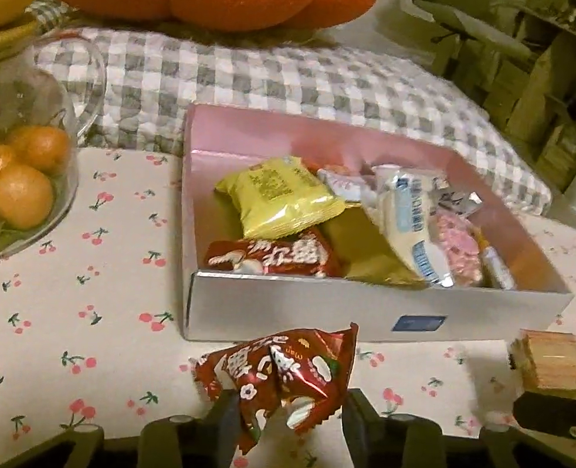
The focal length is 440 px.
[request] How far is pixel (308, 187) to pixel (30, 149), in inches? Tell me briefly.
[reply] Close to 6.8 inches.
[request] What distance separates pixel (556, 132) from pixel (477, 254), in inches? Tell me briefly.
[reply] About 75.2 inches, straight-line.
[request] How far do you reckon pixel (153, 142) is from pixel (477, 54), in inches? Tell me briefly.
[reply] Approximately 91.9 inches.
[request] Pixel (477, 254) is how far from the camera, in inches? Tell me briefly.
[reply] It's roughly 11.2 inches from the lens.
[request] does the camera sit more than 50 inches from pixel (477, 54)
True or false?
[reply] true
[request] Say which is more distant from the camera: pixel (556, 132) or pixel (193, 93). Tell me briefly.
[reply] Pixel (556, 132).
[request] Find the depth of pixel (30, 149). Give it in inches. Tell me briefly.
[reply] I'd estimate 9.2 inches.
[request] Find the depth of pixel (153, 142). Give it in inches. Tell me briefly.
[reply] Roughly 13.3 inches.
